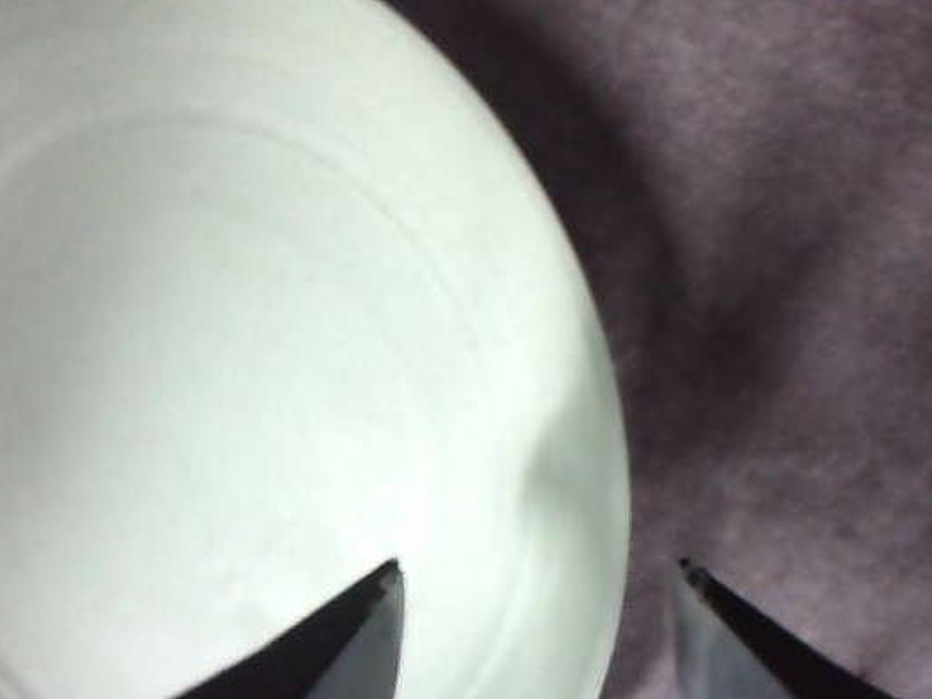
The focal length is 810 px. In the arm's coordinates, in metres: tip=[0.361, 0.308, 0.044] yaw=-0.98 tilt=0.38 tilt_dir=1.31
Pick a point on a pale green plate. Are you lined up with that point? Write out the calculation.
Pale green plate: pixel (232, 354)
Going straight down, the gripper lands at: (571, 554)
Offset right in the picture ≈ -0.075 m
Offset up in the picture ≈ 0.035 m
Picture right, in the arm's axes = (cos(yaw), sin(yaw)) = (cos(-0.98), sin(-0.98)) = (0.557, -0.830)
Picture up, in the arm's axes = (-sin(yaw), cos(yaw)) = (0.830, 0.557)
Move = offset right * picture right + offset up * picture up = -0.075 * (0.557, -0.830) + 0.035 * (0.830, 0.557) = (-0.013, 0.082) m
New position = tip + move = (0.361, 0.308) + (-0.013, 0.082) = (0.348, 0.390) m
Distance to move = sqrt((-0.013)^2 + 0.082^2) = 0.083 m
Lined up (within 0.02 m)? 0.083 >= 0.02, so no
